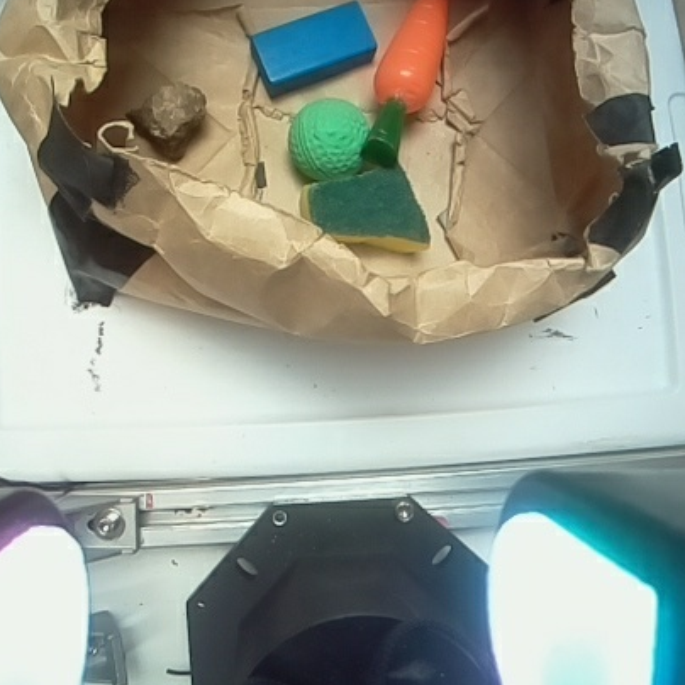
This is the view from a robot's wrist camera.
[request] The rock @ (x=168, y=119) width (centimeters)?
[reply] 3.6
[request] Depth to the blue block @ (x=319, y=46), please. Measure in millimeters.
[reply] 287
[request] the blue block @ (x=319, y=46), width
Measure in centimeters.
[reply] 3.4
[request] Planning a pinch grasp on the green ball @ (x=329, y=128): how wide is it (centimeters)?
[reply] 3.7
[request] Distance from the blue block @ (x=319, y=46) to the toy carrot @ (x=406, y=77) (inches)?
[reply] 2.0
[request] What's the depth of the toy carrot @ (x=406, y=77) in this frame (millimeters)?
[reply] 270
